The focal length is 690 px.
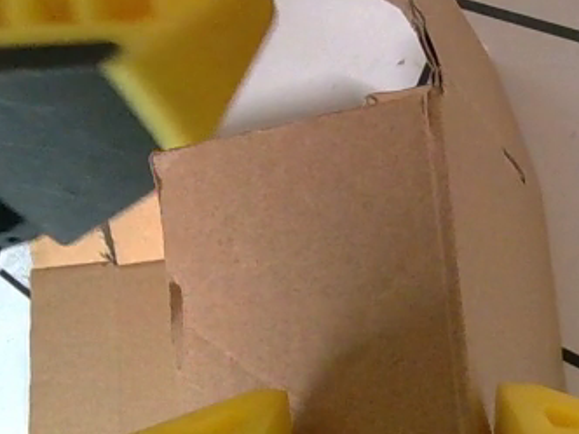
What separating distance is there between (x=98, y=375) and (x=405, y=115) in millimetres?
281

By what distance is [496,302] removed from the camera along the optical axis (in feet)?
0.350

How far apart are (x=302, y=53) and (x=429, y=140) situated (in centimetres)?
20.9

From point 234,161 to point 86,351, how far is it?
0.861ft

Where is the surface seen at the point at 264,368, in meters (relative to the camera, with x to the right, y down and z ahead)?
(-0.003, 0.021, 0.100)

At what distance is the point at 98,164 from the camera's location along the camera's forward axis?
5.25 inches

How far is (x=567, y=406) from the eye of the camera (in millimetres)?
79

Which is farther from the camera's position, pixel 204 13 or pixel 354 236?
pixel 204 13

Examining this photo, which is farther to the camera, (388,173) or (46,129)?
(46,129)

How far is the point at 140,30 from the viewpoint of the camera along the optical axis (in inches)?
4.66

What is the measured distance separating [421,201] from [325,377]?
27 millimetres

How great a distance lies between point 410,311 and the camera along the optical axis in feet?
0.284

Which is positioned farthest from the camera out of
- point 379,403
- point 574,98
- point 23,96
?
point 574,98

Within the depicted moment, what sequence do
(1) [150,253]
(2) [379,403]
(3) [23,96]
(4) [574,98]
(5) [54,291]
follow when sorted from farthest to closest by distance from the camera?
(5) [54,291] > (1) [150,253] > (4) [574,98] > (3) [23,96] > (2) [379,403]

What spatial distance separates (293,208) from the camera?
0.317 feet

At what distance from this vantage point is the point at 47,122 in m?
0.120

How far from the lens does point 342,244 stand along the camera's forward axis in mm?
92

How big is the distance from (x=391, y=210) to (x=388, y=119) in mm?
12

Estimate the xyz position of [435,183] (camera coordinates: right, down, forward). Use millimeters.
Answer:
(18, -4, 86)

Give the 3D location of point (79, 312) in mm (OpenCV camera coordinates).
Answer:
(-99, 45, 346)

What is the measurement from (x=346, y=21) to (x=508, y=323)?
0.617 ft

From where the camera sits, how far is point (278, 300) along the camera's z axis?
9.8 cm

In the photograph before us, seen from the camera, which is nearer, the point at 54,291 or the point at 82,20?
the point at 82,20
